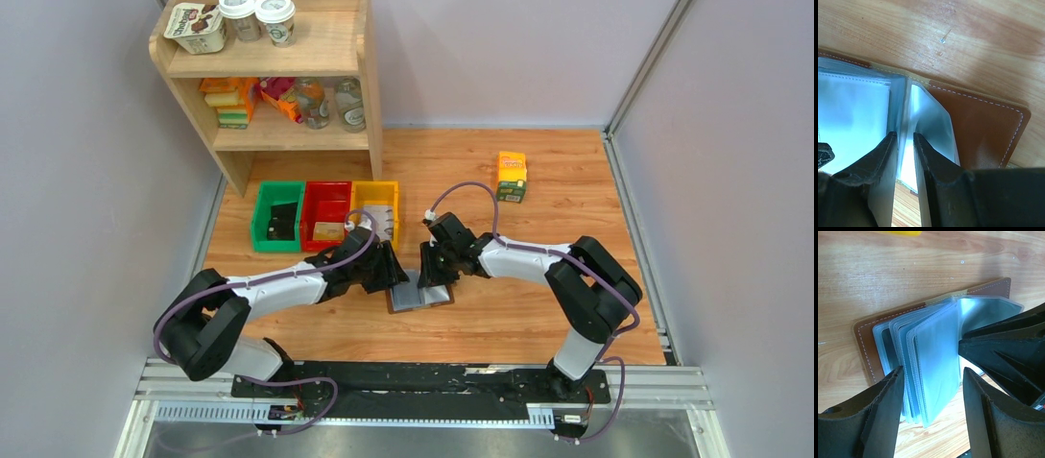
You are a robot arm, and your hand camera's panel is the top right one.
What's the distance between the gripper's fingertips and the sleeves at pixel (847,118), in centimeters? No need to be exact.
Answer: 4 cm
